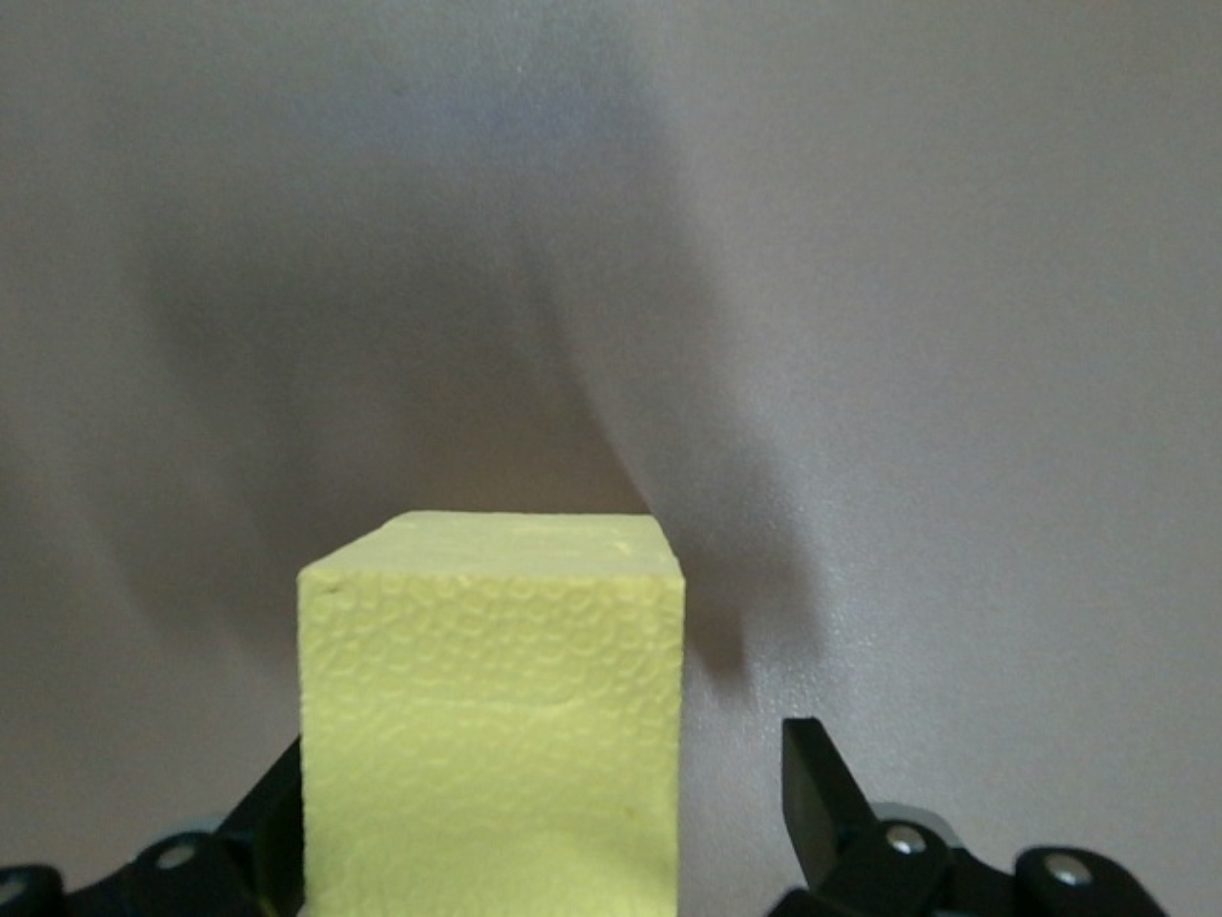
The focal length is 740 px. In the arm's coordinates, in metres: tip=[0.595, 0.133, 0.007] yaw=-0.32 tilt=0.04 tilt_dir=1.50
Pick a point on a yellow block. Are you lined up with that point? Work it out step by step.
Yellow block: pixel (493, 717)
Spot straight below the gripper: (566, 730)
Gap right in the image ≈ -0.007 m
Gap up in the image ≈ 0.028 m
Image right, in the arm's axes = (cos(yaw), sin(yaw)) = (cos(-0.32), sin(-0.32)) = (0.949, -0.315)
Image up, in the arm's axes = (-sin(yaw), cos(yaw)) = (0.315, 0.949)
Move = gap right · image right + gap up · image up = -0.007 · (0.949, -0.315) + 0.028 · (0.315, 0.949) = (0.002, 0.029) m
New position = tip + move = (0.595, 0.133) + (0.002, 0.029) = (0.597, 0.162) m
Length of the move = √(0.002² + 0.029²) = 0.029 m
Lined up (within 0.02 m)? 0.029 ≥ 0.02, so no
